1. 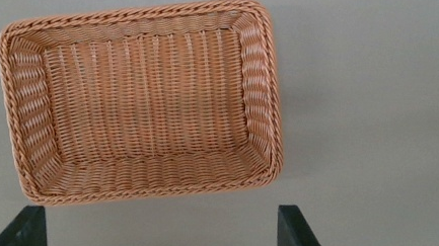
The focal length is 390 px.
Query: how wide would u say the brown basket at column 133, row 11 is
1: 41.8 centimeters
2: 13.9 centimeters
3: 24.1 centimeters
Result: 3
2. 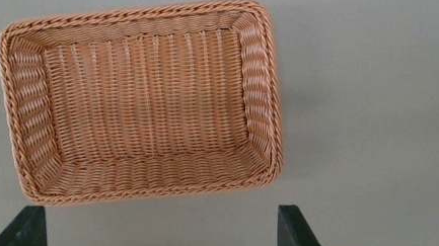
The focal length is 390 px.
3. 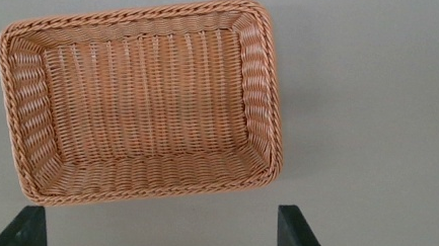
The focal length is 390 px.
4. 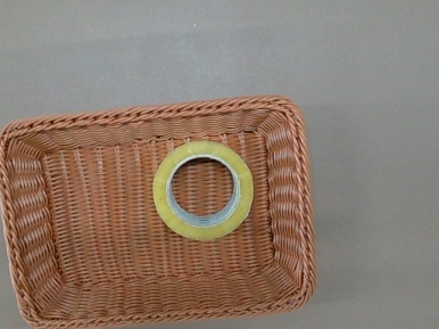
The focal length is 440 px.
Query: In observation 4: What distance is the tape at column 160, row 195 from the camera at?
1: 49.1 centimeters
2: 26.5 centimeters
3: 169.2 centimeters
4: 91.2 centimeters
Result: 1
